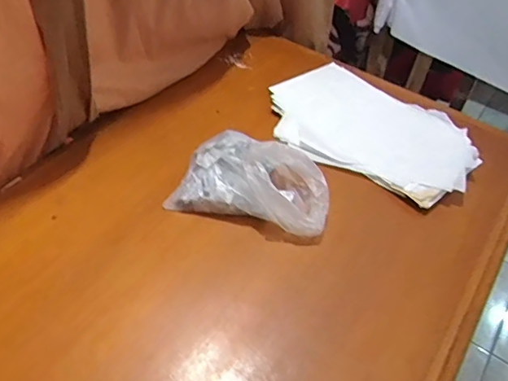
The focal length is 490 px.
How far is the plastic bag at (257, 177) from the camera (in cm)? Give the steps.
Edge pixels: (168, 196), (325, 228)
Real size ~ 28.9 cm
Size in pixels = sqrt((325 - 168)**2 + (228 - 196)**2) = 160 px
Distance = focal length * real size / size in pixels = 490 * 28.9 / 160 = 88.5 cm
